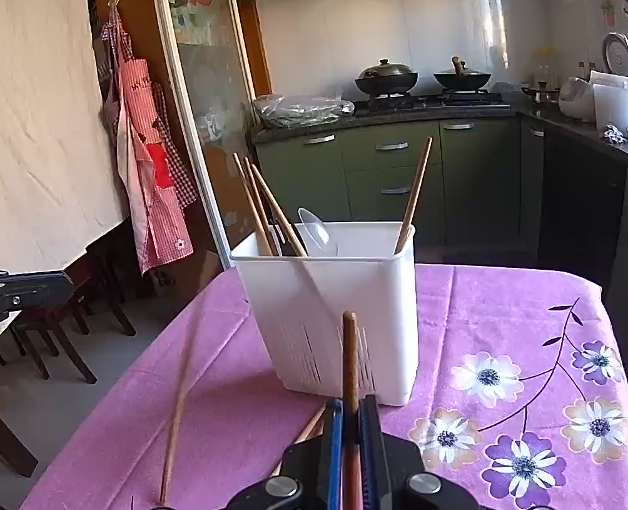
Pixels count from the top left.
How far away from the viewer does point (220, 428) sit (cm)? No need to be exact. around 35 cm
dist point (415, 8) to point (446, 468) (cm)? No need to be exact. around 235 cm
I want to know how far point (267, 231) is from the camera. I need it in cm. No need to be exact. around 35 cm
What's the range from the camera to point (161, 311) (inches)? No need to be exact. around 83 in
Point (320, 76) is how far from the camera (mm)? around 2124 mm
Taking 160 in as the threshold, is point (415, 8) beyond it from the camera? no
